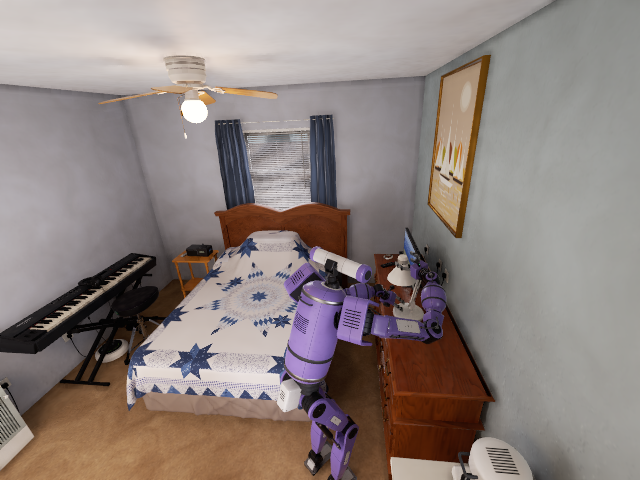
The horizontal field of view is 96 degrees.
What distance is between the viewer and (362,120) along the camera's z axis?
10.193 ft

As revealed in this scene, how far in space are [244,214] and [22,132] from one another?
6.535ft

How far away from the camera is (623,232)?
76.4 centimetres

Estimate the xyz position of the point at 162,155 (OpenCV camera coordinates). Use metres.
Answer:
(-1.933, -1.037, 3.505)

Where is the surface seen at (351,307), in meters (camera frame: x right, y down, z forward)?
(0.130, 0.279, 1.181)

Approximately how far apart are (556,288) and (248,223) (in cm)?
313.8

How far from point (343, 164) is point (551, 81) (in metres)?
2.36

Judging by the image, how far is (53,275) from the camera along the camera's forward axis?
8.340ft

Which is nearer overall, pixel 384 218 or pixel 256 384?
pixel 256 384

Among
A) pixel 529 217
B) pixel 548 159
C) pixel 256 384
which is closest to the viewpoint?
pixel 548 159

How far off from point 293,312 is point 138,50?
199.0cm

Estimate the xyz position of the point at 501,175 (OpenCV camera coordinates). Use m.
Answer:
(0.887, -0.315, 1.395)

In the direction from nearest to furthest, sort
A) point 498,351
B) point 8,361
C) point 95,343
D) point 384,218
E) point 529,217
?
point 529,217 → point 498,351 → point 8,361 → point 95,343 → point 384,218

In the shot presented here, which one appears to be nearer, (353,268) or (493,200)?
(353,268)

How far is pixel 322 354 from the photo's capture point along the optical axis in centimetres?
127.1

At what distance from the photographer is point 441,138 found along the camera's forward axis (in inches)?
89.88

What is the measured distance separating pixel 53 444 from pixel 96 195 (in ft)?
7.14

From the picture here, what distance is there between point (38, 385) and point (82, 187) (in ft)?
5.89

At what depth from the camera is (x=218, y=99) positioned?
10.441 feet

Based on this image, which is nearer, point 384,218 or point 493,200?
point 493,200

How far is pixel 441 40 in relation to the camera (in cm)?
151.1

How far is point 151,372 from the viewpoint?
201.5 centimetres

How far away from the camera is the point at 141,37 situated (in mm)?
1216
